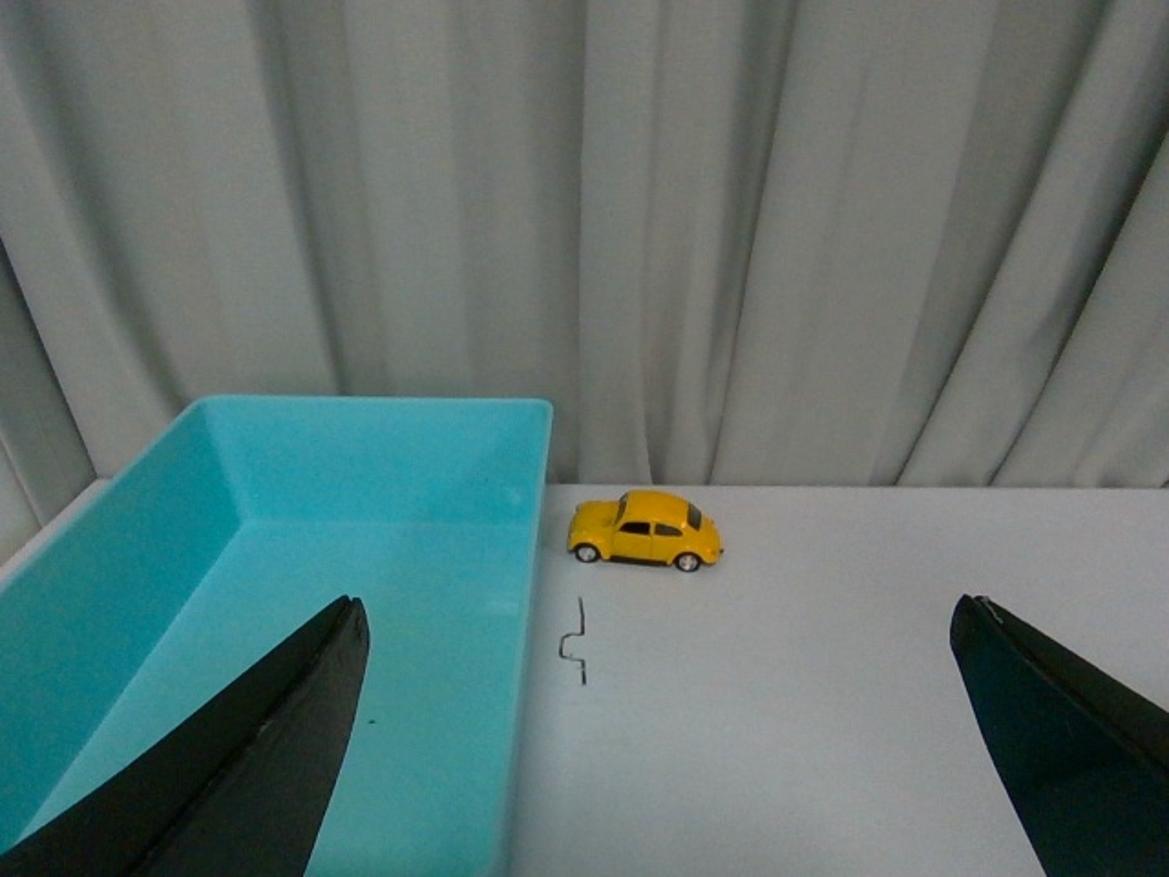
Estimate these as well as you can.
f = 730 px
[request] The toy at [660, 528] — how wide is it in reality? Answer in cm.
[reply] ~4.7 centimeters.
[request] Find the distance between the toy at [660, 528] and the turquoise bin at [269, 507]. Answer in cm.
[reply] ~28.7 centimeters.
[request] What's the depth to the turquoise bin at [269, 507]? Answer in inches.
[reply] ~21.1 inches.
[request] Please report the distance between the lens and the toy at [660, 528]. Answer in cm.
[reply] ~48.7 centimeters.
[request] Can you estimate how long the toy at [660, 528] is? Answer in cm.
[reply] ~10.2 centimeters.
